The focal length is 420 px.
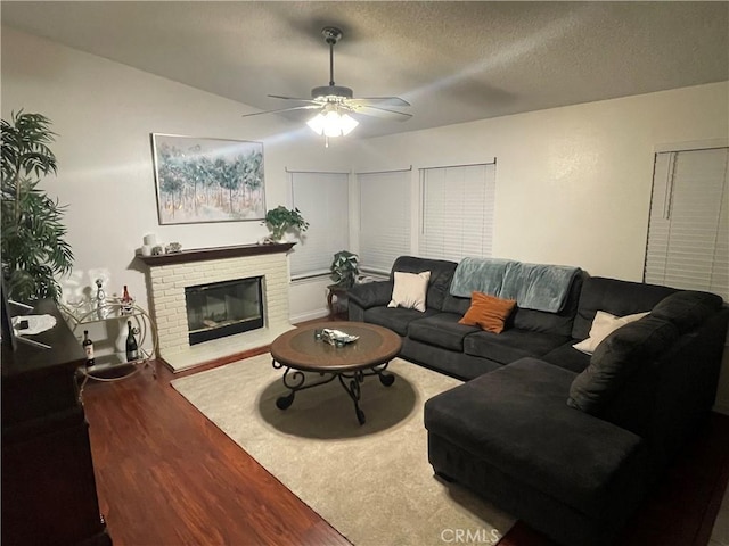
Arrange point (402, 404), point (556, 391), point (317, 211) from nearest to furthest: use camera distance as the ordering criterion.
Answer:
point (556, 391) → point (402, 404) → point (317, 211)

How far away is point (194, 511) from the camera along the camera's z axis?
2.21 m

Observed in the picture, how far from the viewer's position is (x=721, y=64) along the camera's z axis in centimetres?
267

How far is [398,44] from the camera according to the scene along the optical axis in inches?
112

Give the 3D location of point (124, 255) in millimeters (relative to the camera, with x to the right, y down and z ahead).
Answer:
(-2299, -169, 4012)

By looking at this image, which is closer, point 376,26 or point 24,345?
point 24,345

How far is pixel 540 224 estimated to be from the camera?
403 cm

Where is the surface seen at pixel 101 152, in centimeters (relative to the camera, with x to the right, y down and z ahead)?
(-237, -109, 378)

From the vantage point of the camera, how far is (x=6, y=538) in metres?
1.61

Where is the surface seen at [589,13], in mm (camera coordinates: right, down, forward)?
(1218, -1409, 2266)

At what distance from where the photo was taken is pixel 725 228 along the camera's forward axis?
9.85 feet

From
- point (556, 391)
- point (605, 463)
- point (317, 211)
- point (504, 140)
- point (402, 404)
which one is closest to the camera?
point (605, 463)

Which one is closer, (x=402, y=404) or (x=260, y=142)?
(x=402, y=404)

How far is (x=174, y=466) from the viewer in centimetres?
257

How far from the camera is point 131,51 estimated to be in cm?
350

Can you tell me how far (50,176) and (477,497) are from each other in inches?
159

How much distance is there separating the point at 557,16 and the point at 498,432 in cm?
227

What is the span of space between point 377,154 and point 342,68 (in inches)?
84.9

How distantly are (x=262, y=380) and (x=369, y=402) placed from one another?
1044mm

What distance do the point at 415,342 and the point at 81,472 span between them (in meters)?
2.80

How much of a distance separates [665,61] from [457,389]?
2510 mm

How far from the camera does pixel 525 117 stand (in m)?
4.00

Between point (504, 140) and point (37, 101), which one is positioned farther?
point (504, 140)
